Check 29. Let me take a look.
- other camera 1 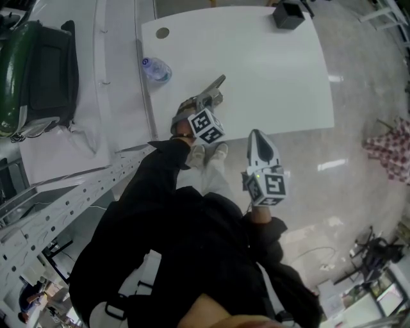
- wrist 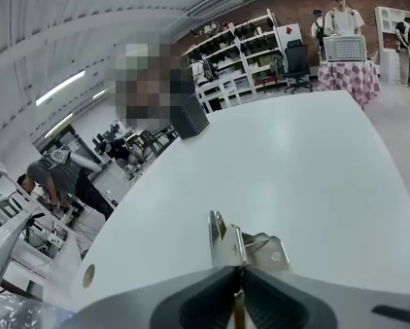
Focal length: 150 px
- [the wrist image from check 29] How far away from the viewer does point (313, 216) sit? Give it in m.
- 0.12 m
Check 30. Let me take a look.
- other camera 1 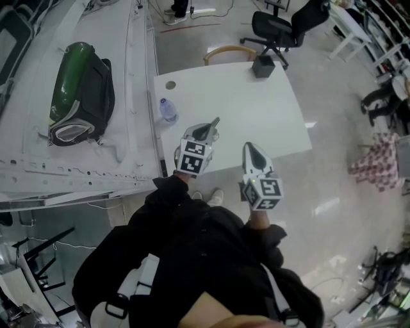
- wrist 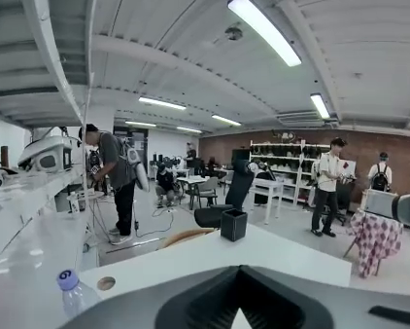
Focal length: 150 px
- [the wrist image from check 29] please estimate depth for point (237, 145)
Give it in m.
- 0.32 m
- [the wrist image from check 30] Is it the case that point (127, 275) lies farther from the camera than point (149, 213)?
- no
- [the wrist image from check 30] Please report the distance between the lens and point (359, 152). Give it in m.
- 2.56 m
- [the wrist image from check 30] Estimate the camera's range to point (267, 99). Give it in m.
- 3.37 m
